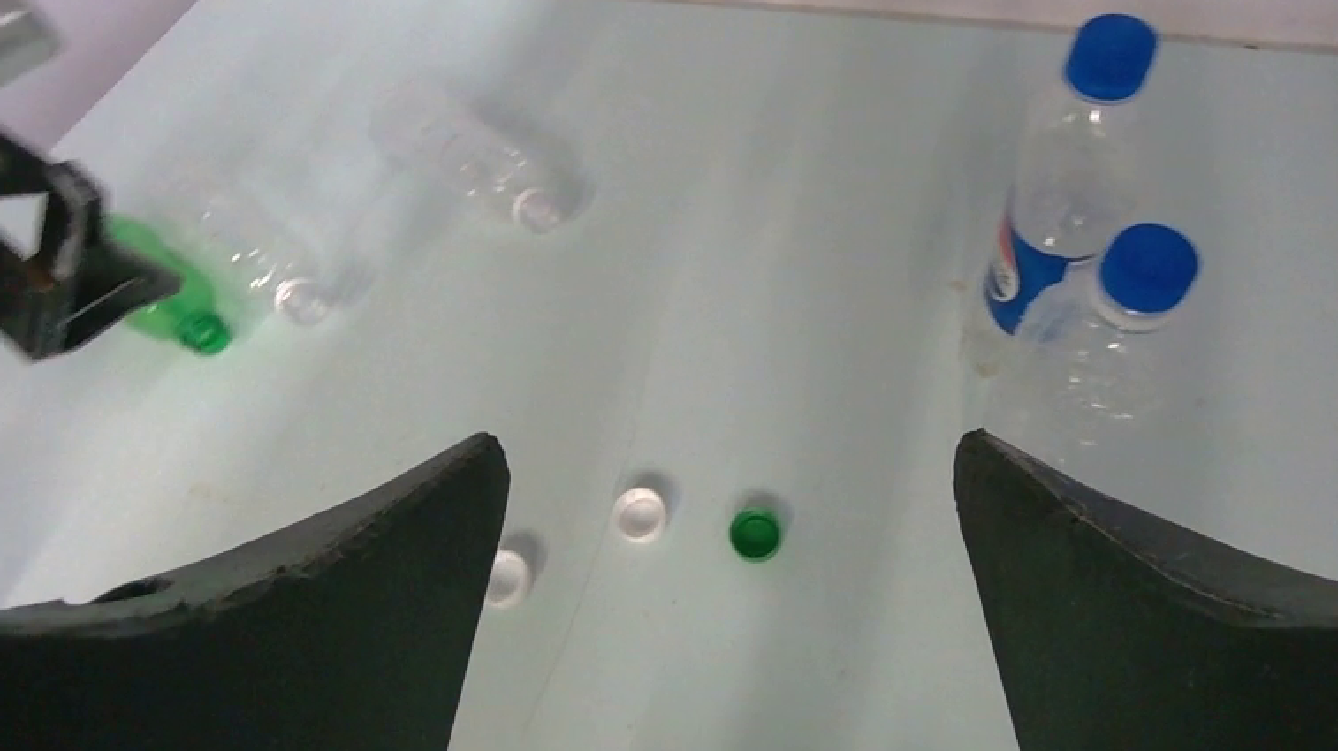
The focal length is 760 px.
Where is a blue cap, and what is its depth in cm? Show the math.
Location: (1112, 52)
Endpoints: (1097, 99), (1125, 14)
Apparent size = √((1125 − 1097)² + (99 − 14)²) = 89 px
Actual size ≈ 3.2 cm
Distance from the camera = focal length × actual size ÷ apparent size = 760 × 3.2 ÷ 89 = 27.3 cm
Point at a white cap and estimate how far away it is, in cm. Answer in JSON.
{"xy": [638, 506], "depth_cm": 45.2}
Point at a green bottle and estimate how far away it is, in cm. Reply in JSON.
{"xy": [181, 320], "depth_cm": 53.5}
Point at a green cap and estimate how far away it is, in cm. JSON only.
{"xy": [753, 527], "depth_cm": 43.6}
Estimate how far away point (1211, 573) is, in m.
0.08
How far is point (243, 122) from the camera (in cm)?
69.8
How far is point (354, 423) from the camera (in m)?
0.52
